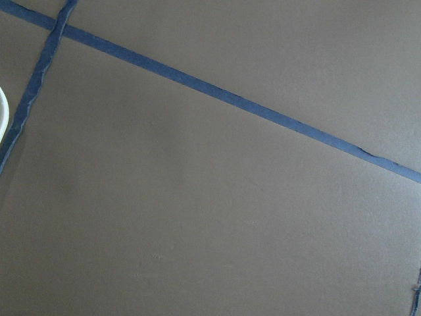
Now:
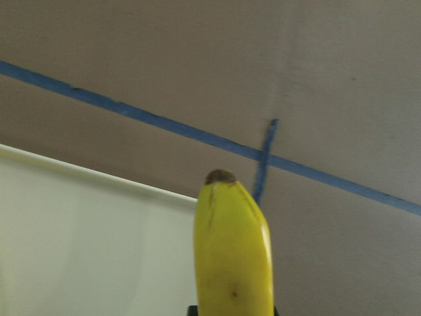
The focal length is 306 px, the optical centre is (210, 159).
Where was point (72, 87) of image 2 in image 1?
out of view
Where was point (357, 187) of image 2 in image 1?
[205, 83]
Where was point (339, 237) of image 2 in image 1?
[174, 136]
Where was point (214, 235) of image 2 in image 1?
out of view
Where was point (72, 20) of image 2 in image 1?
out of view
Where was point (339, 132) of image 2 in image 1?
[187, 17]
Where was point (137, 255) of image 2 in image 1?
out of view
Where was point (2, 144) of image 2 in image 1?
out of view
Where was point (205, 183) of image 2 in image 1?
out of view
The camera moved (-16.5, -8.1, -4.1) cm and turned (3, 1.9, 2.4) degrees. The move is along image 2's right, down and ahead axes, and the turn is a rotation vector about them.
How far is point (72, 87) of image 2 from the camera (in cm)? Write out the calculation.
In image 1: out of view, so can't triangulate
Depth by eye ≈ 24.3 cm
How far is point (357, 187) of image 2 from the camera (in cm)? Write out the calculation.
In image 1: (205, 83)
Lens distortion: small
Corrected for the turn = (205, 83) rotated by (-3, -1.9, -2.4) degrees = (192, 100)
Shift in x = 192 - 357 = -165 px
Pixels from centre = 192 - 210 = -18 px
Depth = (focal length × move right - pixels from centre × move ahead) / shift = (306 × (-16.5) - (-18) × (-4.1)) / (-165) = (-5049 - 73.8) / (-165) = -5122.8 / (-165) = 31.0 cm
